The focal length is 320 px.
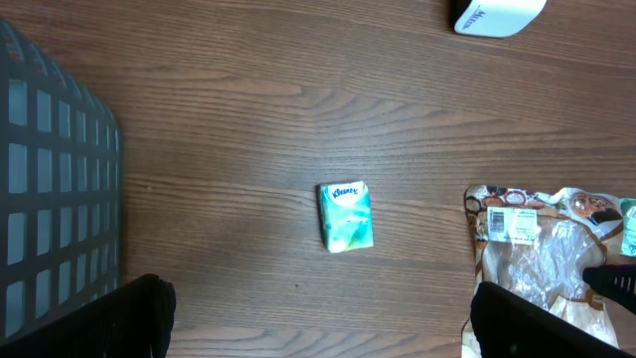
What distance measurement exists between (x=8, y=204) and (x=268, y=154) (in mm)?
239

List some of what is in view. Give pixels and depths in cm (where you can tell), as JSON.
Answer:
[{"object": "white printed label", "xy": [512, 224], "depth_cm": 39.8}, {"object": "black mesh basket", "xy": [60, 199]}]

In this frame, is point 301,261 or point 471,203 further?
point 471,203

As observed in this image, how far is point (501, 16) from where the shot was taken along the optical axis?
374 millimetres

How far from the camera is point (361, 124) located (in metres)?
0.391

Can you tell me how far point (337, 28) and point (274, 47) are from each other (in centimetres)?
8.0

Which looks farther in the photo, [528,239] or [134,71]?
[528,239]

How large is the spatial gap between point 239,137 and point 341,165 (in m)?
0.122

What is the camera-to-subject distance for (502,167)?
417 mm

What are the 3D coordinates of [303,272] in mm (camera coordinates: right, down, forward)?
(-19, 109, 377)

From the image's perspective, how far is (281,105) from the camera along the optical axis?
1.240 ft

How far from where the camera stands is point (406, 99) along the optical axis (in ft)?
1.313

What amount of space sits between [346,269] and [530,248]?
0.754 ft

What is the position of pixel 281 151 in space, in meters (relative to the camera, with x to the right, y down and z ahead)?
(-0.045, -0.033, 0.377)

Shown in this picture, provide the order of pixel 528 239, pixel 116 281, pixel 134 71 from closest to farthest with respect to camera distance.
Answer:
pixel 116 281 → pixel 134 71 → pixel 528 239

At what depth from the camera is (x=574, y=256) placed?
1.299 feet

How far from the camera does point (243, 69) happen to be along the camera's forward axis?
1.223 feet

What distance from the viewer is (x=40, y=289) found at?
187mm
